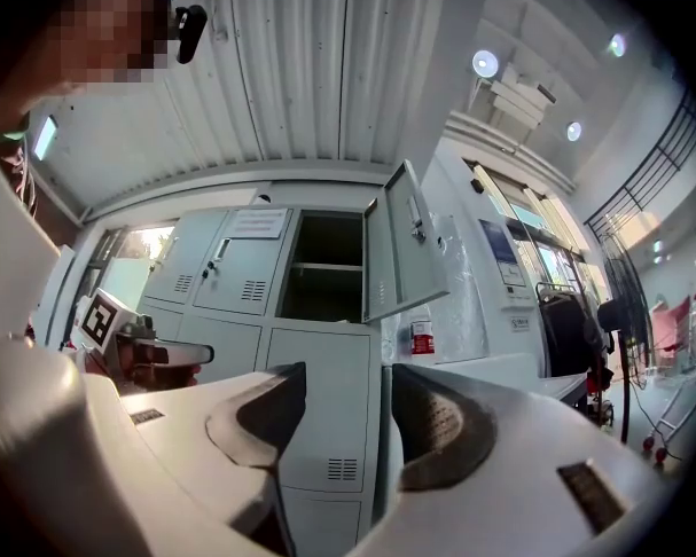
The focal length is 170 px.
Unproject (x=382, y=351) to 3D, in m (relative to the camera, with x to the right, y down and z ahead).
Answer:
(0.103, 0.218, 0.492)

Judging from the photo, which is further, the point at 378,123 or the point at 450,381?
the point at 378,123

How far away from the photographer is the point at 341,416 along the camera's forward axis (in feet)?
1.138

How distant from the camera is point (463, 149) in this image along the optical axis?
8.631ft

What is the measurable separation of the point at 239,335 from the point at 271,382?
0.451 m

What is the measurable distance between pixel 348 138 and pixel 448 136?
9.167 ft

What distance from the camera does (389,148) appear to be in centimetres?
131.1

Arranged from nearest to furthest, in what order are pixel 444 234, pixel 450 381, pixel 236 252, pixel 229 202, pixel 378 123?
pixel 450 381, pixel 236 252, pixel 444 234, pixel 378 123, pixel 229 202

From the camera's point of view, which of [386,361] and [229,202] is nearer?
[386,361]

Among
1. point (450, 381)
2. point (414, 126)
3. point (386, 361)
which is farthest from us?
point (414, 126)

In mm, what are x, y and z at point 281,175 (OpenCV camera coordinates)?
(-596, -928, 1375)

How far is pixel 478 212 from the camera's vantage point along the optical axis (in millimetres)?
1442

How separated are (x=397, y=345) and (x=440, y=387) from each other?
18.96 inches

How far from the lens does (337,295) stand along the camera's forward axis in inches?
32.02

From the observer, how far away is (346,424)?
0.339 m

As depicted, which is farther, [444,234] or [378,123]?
[378,123]

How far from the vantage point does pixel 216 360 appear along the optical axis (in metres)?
0.376

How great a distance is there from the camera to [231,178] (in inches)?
52.70

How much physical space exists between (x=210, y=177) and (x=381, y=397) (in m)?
2.138

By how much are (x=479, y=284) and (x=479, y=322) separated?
65.5 centimetres

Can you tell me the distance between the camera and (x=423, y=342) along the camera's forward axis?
1.455 ft

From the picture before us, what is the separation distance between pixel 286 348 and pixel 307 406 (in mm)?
151

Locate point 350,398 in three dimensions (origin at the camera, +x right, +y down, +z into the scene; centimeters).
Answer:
(0.6, 28.8, 36.8)
